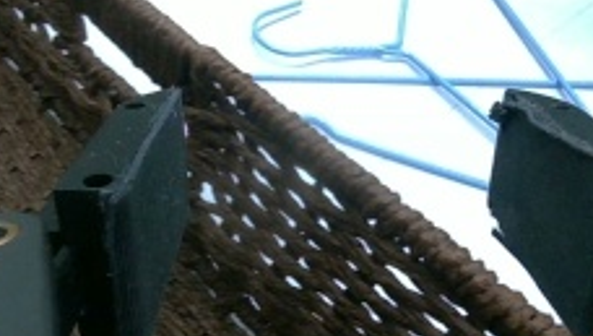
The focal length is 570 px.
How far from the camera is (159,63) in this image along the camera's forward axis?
198 mm

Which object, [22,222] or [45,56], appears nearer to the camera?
[22,222]

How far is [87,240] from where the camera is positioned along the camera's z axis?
7.8 centimetres

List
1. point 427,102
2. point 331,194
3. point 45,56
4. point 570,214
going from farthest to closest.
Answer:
1. point 427,102
2. point 45,56
3. point 331,194
4. point 570,214

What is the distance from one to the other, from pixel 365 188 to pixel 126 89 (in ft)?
0.43

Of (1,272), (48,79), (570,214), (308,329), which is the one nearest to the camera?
(1,272)

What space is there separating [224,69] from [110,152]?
9.5 centimetres

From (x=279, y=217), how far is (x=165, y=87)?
0.211 ft

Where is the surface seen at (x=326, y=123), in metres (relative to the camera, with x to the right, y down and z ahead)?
(0.017, -0.025, 0.326)

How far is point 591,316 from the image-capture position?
85 millimetres

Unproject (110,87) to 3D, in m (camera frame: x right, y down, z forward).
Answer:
(-0.078, -0.034, 0.240)

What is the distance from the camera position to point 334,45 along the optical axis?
375mm

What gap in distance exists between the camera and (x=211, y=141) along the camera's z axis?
19.6 cm

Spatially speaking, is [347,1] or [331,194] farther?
[347,1]

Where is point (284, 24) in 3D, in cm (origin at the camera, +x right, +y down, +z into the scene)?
(-0.8, -9.6, 38.1)

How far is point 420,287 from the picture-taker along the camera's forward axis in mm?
149

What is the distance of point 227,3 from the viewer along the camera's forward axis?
388mm

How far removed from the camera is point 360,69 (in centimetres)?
36.3

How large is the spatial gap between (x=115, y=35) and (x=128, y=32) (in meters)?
0.01

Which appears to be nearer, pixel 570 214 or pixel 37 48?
pixel 570 214

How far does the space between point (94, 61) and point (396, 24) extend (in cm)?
22.4

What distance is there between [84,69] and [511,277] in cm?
22.3

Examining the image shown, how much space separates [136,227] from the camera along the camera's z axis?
0.269 feet
